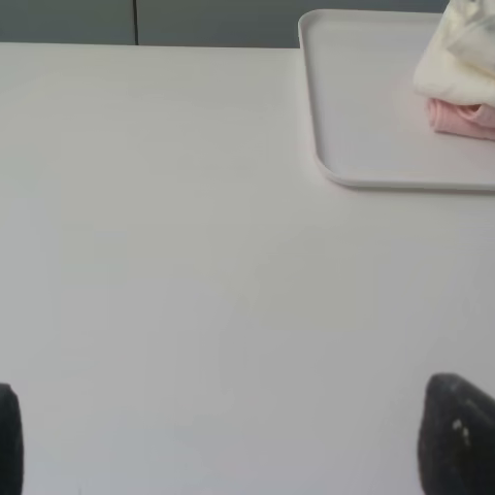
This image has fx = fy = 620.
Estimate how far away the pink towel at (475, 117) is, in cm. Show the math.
True span: about 2.7 cm
Edges: (472, 136), (477, 106)
Apparent span = sqrt((477 - 472)^2 + (136 - 106)^2) = 30 px
Distance from the camera = focal length * true span / apparent span = 620 * 2.7 / 30 = 55.8 cm
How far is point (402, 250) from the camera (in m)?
0.49
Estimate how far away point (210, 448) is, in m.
0.38
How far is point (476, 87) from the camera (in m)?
0.54
